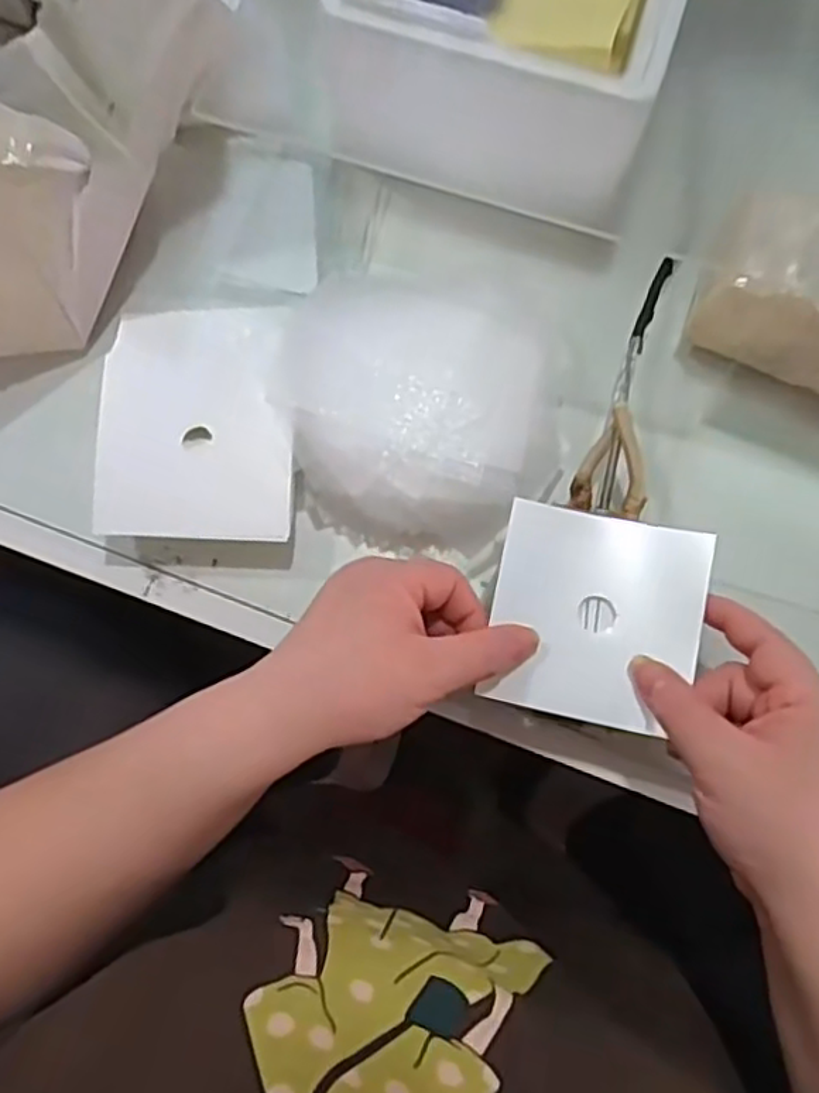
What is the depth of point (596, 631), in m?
0.38
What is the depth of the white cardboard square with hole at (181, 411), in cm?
41.8
